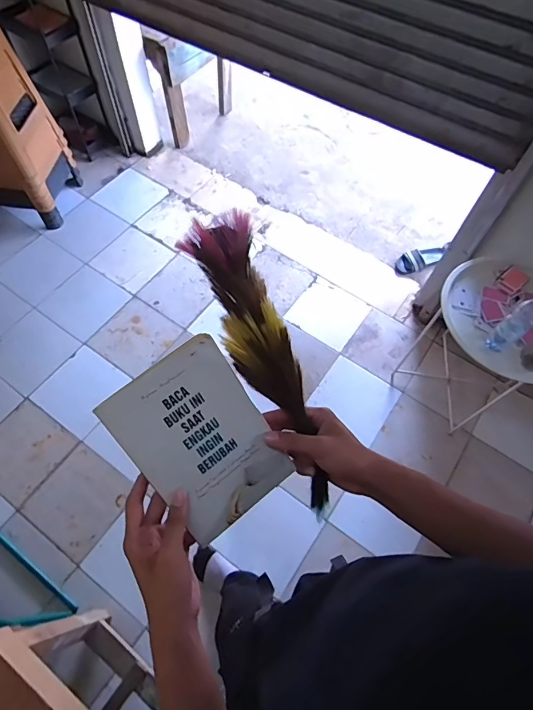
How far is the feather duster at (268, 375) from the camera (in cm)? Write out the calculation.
Edges: (219, 218), (318, 517)
Real span: about 36.8 cm
Span in pixels = sqrt((318 - 219)^2 + (517 - 218)^2) = 315 px
Focal length: about 420 px
Distance = focal length * real span / span in pixels = 420 * 36.8 / 315 = 49.1 cm
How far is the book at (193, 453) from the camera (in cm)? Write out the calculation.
Edges: (146, 369), (255, 505)
Real span: about 18.9 cm
Span in pixels = sqrt((255 - 146)^2 + (505 - 369)^2) = 174 px
Distance = focal length * real span / span in pixels = 420 * 18.9 / 174 = 45.6 cm
